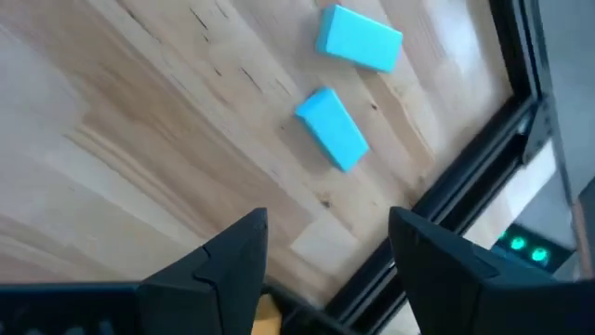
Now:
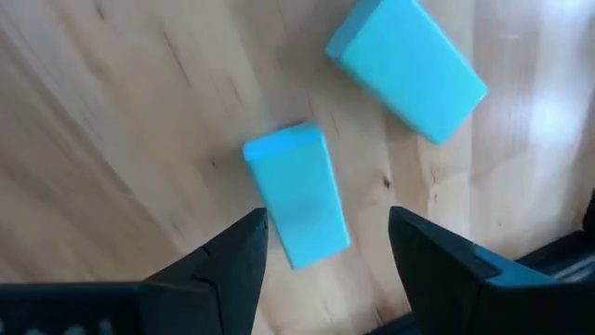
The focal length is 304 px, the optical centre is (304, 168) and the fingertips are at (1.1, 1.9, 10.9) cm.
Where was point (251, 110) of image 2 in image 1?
[292, 92]
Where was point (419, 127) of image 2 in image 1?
[377, 68]
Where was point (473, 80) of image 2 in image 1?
[392, 31]
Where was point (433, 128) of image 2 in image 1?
[384, 65]
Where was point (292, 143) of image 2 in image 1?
[320, 102]
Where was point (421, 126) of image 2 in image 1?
[377, 67]
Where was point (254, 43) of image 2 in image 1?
[282, 58]
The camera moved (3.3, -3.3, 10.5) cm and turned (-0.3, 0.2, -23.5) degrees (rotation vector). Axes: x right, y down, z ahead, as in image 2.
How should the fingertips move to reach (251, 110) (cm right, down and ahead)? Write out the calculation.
Match in image 1: (292, 92)
Lens distortion: small
Without the rotation = (292, 92) rotated by (0.3, -0.2, 23.5) degrees = (323, 92)
Parallax in x = 323 - 251 = 72 px
Pixels from centre = 323 - 304 = 19 px
Depth = (focal length * move right - pixels from centre * move ahead) / parallax = (304 * 3.3 - 19 * 10.5) / 72 = (1003.2 - 199.5) / 72 = 803.7 / 72 = 11.2 cm
Right of the camera = (x - centre x) * depth / focal length = (251 - 304) * 11.2 / 304 = -2.0 cm
Down from the camera = (y - centre y) * depth / focal length = (110 - 168) * 11.2 / 304 = -2.1 cm
Offset = (right, down, depth) - fingertips = (-2.0, -2.1, 11.2) - (1.1, 1.9, 10.9) = (-3.1, -4.0, 0.3) cm
Is that point where the fingertips would close? no
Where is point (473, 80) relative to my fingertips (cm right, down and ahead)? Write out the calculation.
Match in image 1: (392, 31)
Lens distortion: small
Without the rotation = (392, 31) rotated by (0.3, -0.2, 23.5) degrees = (439, 76)
Parallax in x = 439 - 473 = -34 px
Pixels from centre = 439 - 304 = 135 px
Depth = (focal length * move right - pixels from centre * move ahead) / parallax = (304 * 3.3 - 135 * 10.5) / (-34) = (1003.2 - 1417.5) / (-34) = -414.3 / (-34) = 12.2 cm
Right of the camera = (x - centre x) * depth / focal length = (473 - 304) * 12.2 / 304 = 6.8 cm
Down from the camera = (y - centre y) * depth / focal length = (80 - 168) * 12.2 / 304 = -3.5 cm
Offset = (right, down, depth) - fingertips = (6.8, -3.5, 12.2) - (1.1, 1.9, 10.9) = (5.7, -5.4, 1.3) cm
Is that point where the fingertips would close? no
